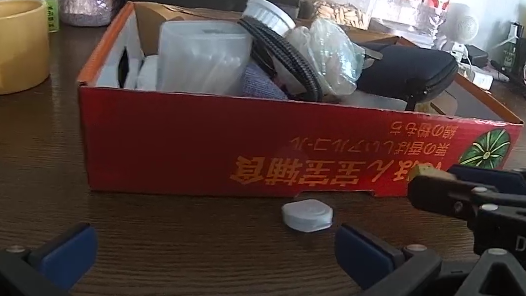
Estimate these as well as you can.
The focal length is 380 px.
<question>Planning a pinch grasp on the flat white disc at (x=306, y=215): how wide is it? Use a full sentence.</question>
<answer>Edge to edge, the flat white disc at (x=306, y=215) spans 0.030 m.</answer>
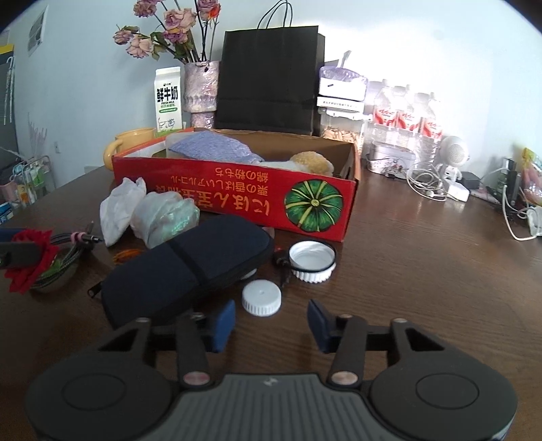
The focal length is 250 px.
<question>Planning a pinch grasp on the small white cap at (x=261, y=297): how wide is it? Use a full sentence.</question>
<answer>Edge to edge, the small white cap at (x=261, y=297) spans 0.030 m.</answer>
